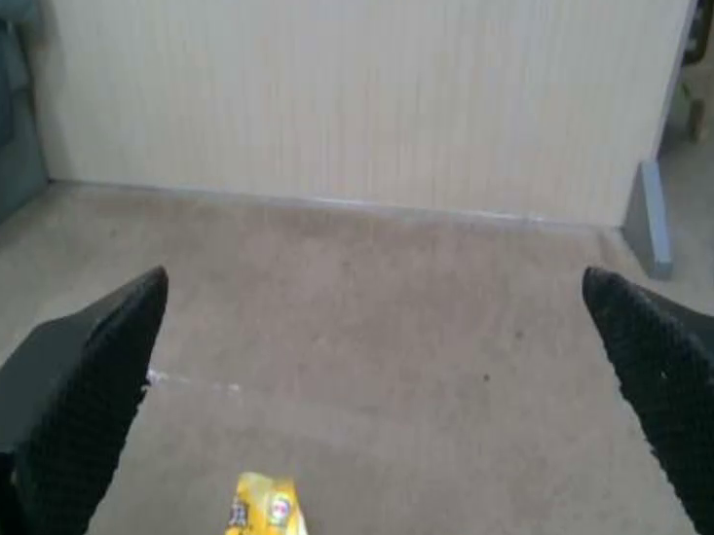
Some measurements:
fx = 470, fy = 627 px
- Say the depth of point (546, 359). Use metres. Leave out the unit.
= 0.647
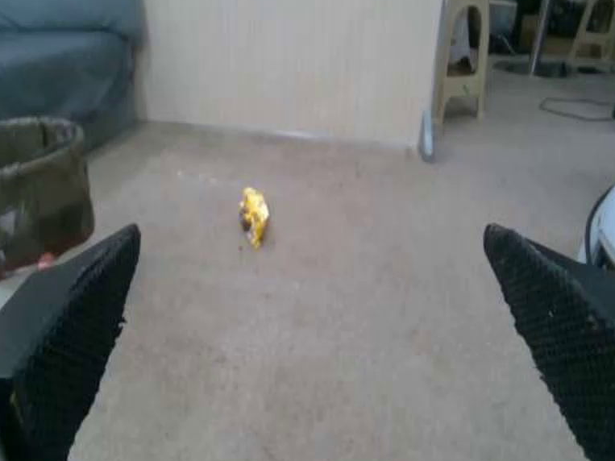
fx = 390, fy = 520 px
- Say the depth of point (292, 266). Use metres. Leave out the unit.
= 0.900
